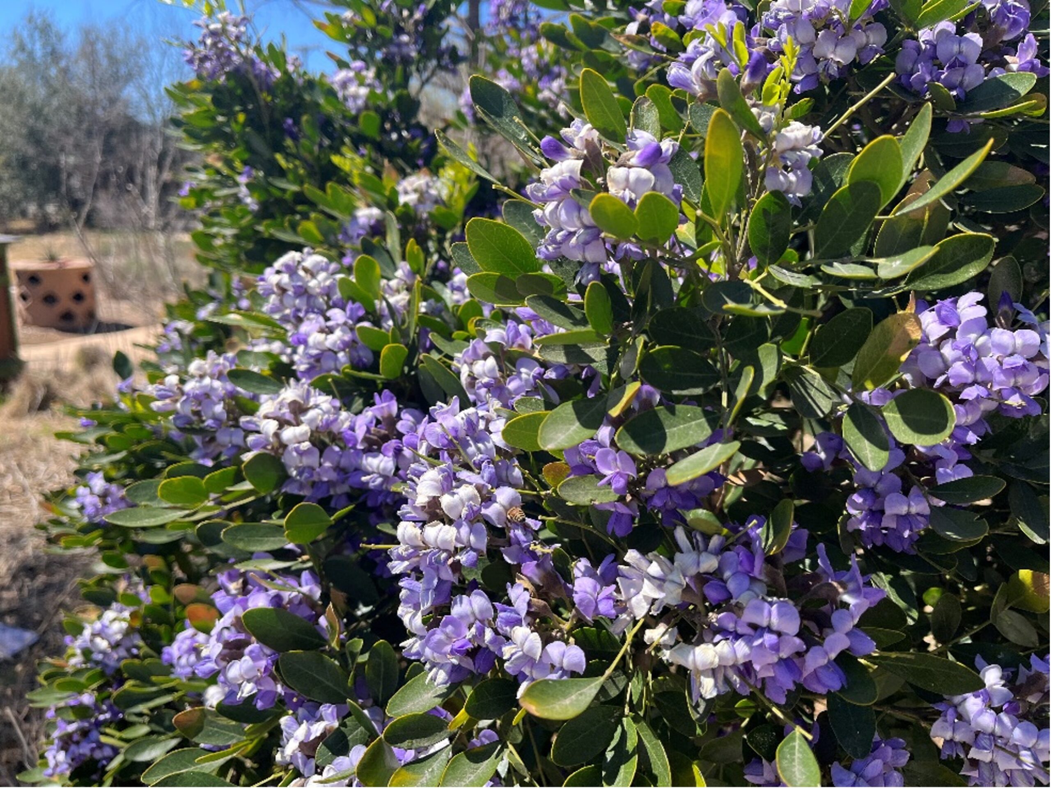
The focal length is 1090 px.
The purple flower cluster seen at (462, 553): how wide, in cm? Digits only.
7.0
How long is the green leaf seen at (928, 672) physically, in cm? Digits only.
5.1
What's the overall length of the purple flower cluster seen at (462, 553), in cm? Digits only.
12.6
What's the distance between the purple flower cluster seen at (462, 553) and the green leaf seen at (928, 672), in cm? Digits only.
20.7
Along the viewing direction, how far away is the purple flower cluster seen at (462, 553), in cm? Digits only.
48.6
